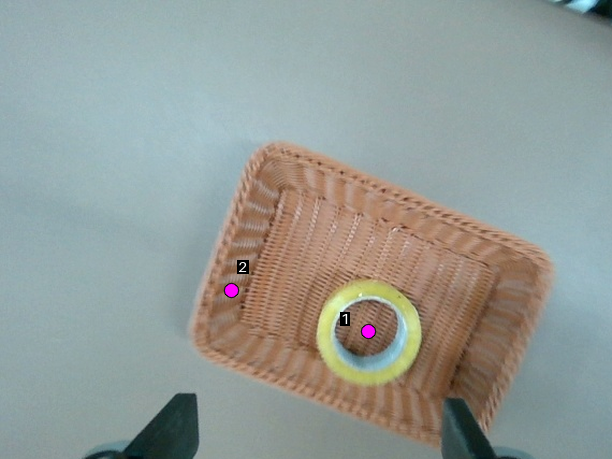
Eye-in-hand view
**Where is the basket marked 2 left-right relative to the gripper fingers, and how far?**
Left: 4.8 in.

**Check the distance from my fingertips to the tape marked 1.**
13.6 in.

